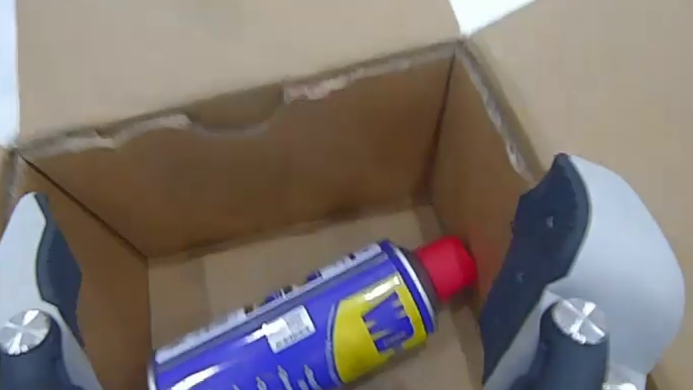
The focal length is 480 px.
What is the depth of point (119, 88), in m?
0.235
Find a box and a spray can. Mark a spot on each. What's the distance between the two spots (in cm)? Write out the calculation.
Box: pixel (255, 86), depth ~ 22.9 cm
Spray can: pixel (241, 374), depth ~ 24.5 cm
Difference across the image ~ 14.5 cm
Depth difference = 24.5 - 22.9 = 1.6 cm
Distance = sqrt(difference across the image**2 + depth difference**2) = sqrt(14.5**2 + 1.6**2) = 14.6 cm
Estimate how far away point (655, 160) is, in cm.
16.1
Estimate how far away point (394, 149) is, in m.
0.295
